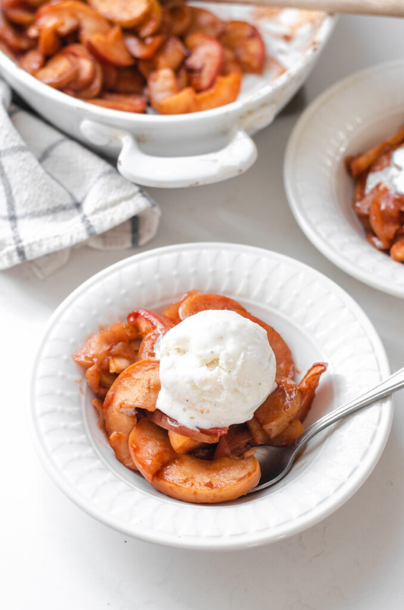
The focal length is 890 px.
* **the scoop of vanilla ice cream located at <214, 370> grip opening:** 6 cm.
* **the white ceramic dish located at <308, 344> width (real):** 18 cm.
* **the scoop of vanilla ice cream located at <214, 370> observed depth:** 43 cm.
